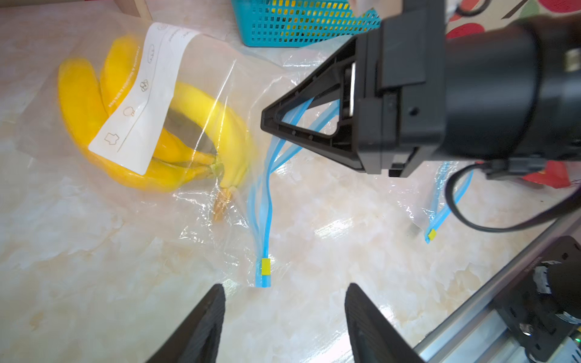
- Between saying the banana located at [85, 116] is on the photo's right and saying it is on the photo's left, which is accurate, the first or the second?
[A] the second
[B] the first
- A
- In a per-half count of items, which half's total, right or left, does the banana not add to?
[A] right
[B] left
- A
